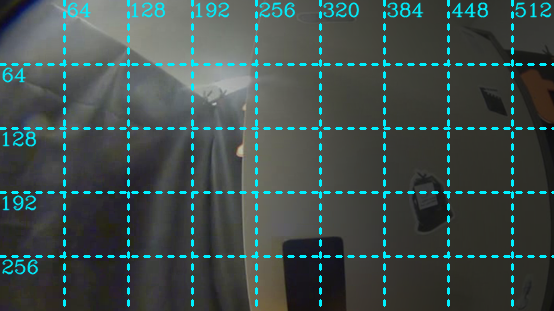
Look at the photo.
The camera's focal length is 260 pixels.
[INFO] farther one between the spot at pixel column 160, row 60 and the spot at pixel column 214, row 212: the spot at pixel column 160, row 60
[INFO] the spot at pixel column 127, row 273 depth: 710mm
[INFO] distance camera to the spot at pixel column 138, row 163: 923mm
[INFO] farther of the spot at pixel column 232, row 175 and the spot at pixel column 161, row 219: the spot at pixel column 232, row 175
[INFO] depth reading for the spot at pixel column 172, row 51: 1354mm
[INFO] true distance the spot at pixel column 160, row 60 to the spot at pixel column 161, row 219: 1051mm
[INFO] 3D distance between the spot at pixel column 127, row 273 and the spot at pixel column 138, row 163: 468mm
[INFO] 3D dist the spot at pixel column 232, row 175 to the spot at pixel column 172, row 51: 1002mm
